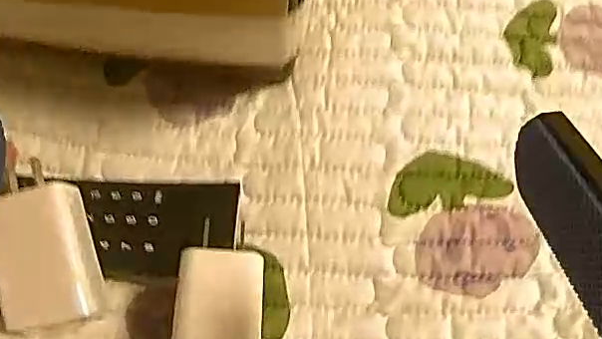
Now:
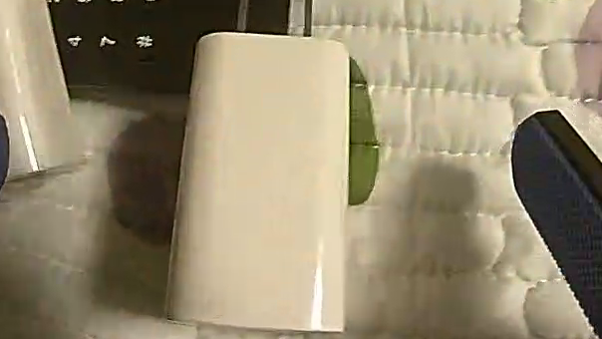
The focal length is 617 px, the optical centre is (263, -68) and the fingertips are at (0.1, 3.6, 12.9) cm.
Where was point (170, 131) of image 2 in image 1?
[164, 299]
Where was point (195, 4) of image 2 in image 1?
[178, 224]
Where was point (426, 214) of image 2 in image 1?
out of view
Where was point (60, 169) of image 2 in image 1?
[96, 315]
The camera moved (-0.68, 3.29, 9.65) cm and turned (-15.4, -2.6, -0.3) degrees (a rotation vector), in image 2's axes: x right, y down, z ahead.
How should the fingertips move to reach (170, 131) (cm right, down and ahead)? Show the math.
Same point in image 1: (164, 299)
Lens distortion: too large to triangulate
Depth ≈ 13.4 cm
Right of the camera ≈ -2.1 cm
Down from the camera ≈ 4.5 cm
From the fingertips = (right, down, depth) − fingertips = (-2.1, 4.5, 13.4) − (0.1, 3.6, 12.9) = (-2.2, 0.9, 0.5) cm
Between the fingers? maybe
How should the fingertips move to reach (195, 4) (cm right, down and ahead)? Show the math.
Same point in image 1: (178, 224)
Lens distortion: too large to triangulate
Depth ≈ 13.7 cm
Right of the camera = (x − centre x) × depth / focal length = (195 − 263) × 13.7 / 617 = -1.5 cm
Down from the camera = (y − centre y) × depth / focal length = (4 − (-68)) × 13.7 / 617 = 1.6 cm
From the fingertips = (right, down, depth) − fingertips = (-1.5, 1.6, 13.7) − (0.1, 3.6, 12.9) = (-1.6, -2.0, 0.8) cm
Between the fingers? maybe
